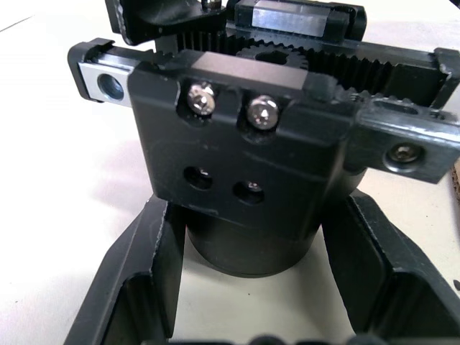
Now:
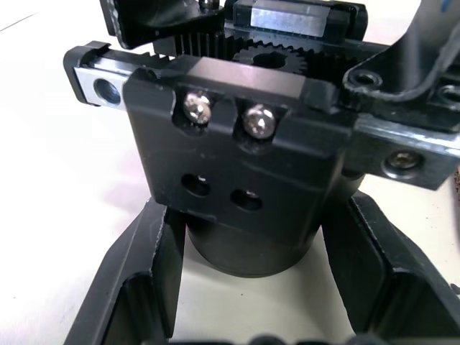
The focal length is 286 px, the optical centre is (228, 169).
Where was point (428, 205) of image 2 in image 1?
[427, 204]
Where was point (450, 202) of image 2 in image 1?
[449, 201]
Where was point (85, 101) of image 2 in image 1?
[88, 97]
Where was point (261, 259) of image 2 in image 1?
[263, 256]
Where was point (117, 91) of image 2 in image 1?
[120, 86]
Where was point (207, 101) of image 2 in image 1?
[211, 92]
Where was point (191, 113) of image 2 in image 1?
[195, 104]
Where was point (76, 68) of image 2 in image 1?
[80, 63]
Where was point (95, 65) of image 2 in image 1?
[99, 61]
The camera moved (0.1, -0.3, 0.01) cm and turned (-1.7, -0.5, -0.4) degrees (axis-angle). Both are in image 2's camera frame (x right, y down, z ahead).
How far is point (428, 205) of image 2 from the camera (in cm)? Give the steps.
In image 1: (427, 204)
Lens distortion: small
Corrected for the turn = (427, 204) rotated by (1.7, 0.5, 0.4) degrees = (430, 197)
Disparity in y = 197 - 205 = -8 px, too small to triangulate
Depth by eye ≈ 10.9 cm
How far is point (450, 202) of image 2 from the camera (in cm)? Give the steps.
In image 1: (449, 201)
Lens distortion: too large to triangulate
Depth by eye ≈ 11.0 cm
